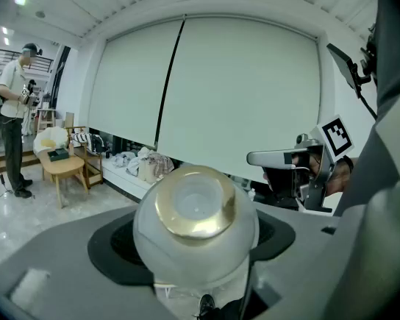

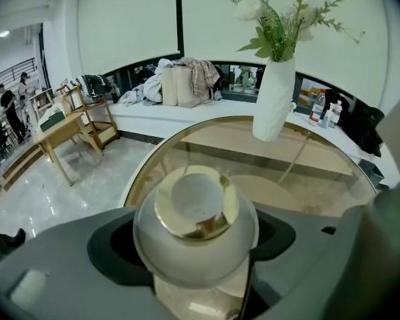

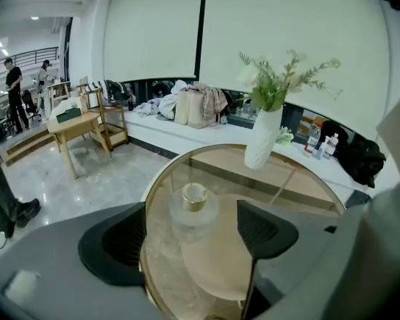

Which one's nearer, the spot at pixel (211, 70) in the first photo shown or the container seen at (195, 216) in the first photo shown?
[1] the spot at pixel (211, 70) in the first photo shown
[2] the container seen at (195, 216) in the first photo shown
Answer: 2
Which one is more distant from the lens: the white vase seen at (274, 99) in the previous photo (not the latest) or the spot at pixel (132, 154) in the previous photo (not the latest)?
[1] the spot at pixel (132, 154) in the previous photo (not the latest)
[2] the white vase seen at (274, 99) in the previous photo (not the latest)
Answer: 1
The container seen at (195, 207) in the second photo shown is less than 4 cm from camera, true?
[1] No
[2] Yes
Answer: 1
